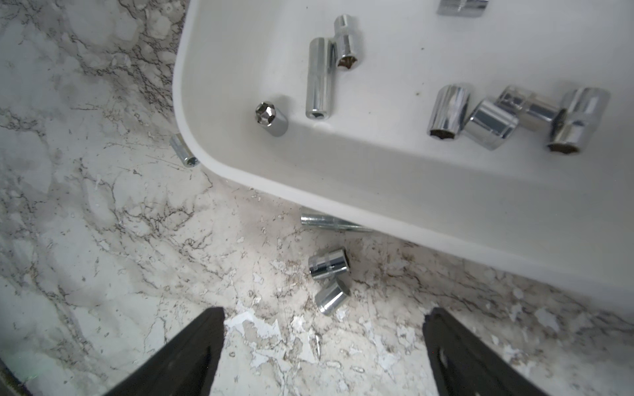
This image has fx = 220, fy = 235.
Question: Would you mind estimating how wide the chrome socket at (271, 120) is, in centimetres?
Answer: Approx. 1.6 centimetres.

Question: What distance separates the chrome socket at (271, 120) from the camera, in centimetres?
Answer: Approx. 15.0 centimetres.

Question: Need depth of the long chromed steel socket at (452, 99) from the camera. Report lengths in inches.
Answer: Approx. 5.2 inches.

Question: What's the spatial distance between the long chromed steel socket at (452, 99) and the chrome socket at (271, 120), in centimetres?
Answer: Approx. 11.2 centimetres.

